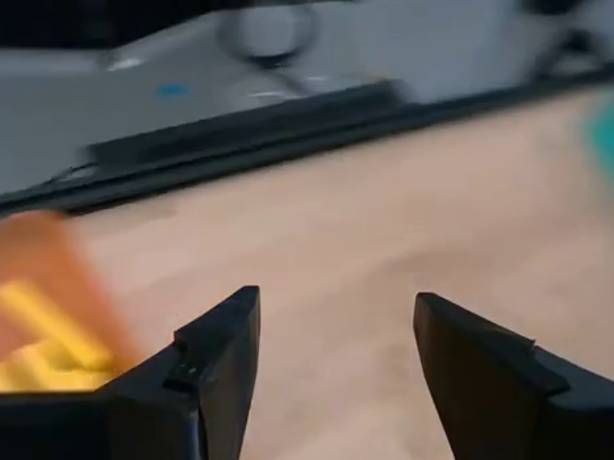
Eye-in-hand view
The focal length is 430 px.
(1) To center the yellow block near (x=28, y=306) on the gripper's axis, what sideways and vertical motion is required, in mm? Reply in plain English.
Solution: To center the yellow block near (x=28, y=306) on the tool axis, the gripper moves 192 millimetres left and 78 millimetres down.
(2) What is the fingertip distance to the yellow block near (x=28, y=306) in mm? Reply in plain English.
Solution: The gap between the jaw tips and the yellow block near (x=28, y=306) is about 254 millimetres.
